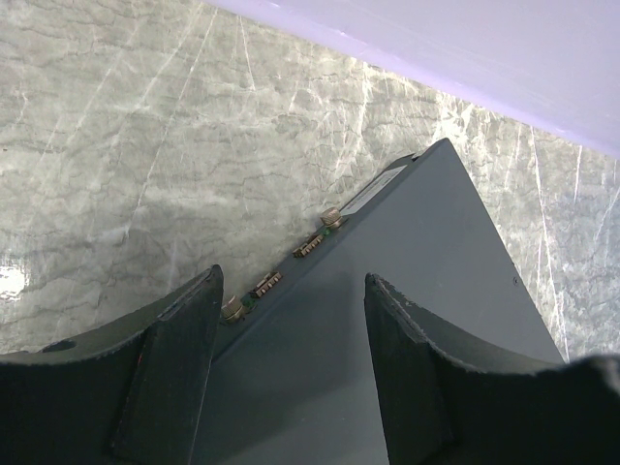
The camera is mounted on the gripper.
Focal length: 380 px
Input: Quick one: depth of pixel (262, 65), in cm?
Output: Looks like 20.4 cm.
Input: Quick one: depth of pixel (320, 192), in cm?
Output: Looks like 21.6 cm.
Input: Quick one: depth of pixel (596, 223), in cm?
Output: Looks like 39.0 cm.
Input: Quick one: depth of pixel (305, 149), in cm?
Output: Looks like 21.3 cm.
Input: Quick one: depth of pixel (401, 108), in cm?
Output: Looks like 25.6 cm.
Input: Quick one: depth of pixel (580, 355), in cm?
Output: Looks like 35.1 cm.
